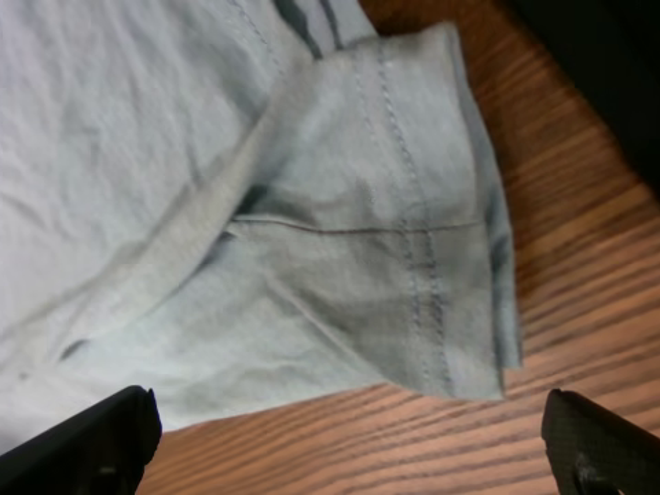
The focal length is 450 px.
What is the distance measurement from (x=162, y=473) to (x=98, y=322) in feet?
0.370

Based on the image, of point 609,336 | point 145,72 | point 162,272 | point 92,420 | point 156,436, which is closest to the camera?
point 92,420

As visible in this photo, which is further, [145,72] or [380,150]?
[145,72]

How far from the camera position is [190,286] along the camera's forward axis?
0.616 feet

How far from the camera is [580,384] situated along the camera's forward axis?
0.128m

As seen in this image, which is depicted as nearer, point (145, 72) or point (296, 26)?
point (296, 26)

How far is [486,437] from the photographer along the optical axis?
0.152m

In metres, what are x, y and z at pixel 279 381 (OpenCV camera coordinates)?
(-0.021, 0.056, 0.186)

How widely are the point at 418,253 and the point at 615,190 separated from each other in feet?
0.175

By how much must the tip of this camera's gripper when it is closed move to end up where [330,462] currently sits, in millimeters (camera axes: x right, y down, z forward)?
(-4, 62, 104)

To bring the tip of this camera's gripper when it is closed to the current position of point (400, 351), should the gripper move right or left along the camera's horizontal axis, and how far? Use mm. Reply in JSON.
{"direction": "right", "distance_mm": 19}

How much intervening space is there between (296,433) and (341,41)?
6.42 inches

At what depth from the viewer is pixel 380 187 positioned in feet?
0.425

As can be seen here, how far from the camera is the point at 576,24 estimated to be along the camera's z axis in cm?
9.4

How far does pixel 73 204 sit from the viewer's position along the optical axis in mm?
206

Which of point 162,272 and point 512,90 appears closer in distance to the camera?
point 512,90

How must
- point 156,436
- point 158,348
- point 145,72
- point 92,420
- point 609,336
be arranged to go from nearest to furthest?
1. point 92,420
2. point 156,436
3. point 609,336
4. point 145,72
5. point 158,348

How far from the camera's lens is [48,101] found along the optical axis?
0.189 metres

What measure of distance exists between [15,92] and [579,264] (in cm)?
22.9

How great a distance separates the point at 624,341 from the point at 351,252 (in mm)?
82

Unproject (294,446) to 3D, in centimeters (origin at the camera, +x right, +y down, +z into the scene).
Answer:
(-1.6, 9.1, 20.6)

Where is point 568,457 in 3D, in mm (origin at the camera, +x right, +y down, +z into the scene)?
(46, 40, 83)

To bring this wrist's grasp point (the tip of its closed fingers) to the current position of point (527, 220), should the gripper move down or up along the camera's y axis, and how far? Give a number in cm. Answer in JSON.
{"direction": "up", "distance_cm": 4.2}

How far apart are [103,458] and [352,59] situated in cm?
10.3

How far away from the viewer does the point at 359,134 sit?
0.409ft

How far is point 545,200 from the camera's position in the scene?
113 millimetres

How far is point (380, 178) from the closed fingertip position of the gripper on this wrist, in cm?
6.5
